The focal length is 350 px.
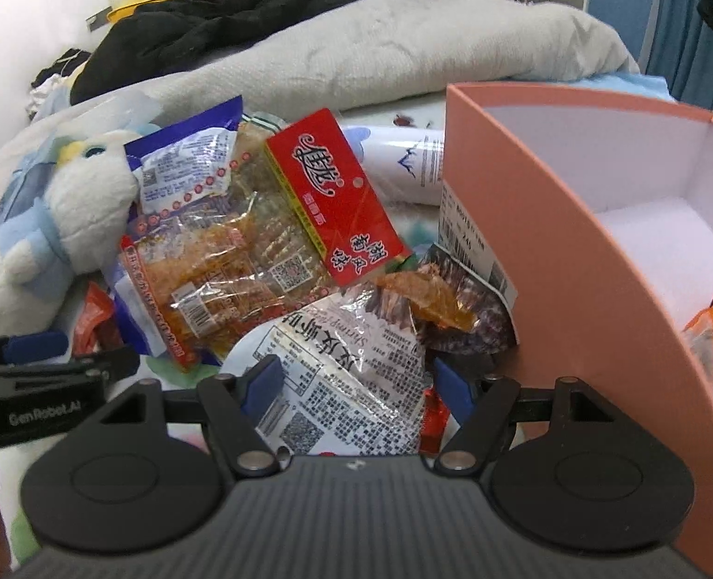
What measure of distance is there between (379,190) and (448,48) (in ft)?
0.845

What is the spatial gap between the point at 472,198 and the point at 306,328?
10.1 cm

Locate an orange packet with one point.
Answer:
(710, 326)

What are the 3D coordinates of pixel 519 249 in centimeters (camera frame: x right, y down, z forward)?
(6.5, -1.6, 12.6)

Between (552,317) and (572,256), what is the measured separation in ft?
0.089

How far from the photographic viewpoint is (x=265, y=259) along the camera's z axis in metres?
0.205

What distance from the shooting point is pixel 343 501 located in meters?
0.047

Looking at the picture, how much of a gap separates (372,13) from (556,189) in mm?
517

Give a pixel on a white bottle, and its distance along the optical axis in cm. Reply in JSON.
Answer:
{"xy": [399, 162], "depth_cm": 23.2}

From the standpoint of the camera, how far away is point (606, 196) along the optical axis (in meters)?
0.243

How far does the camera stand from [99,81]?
1.327ft

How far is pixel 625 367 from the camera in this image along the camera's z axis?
0.074 m

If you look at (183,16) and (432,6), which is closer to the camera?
(183,16)

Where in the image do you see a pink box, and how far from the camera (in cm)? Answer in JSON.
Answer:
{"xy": [561, 251], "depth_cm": 9.9}

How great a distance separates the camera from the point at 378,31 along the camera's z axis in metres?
0.374

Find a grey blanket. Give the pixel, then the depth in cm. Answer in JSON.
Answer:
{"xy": [376, 52], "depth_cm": 34.5}

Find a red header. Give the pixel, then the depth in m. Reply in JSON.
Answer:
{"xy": [331, 204], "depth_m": 0.211}

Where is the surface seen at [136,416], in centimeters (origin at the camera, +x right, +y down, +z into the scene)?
(-5.6, 3.3, 7.1)

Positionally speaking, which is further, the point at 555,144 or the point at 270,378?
the point at 555,144

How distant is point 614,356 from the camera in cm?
7.8

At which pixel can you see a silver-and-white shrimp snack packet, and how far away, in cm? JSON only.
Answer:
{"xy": [333, 371], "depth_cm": 12.6}

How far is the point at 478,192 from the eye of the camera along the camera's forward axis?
0.499 feet

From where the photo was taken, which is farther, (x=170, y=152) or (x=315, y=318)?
(x=170, y=152)
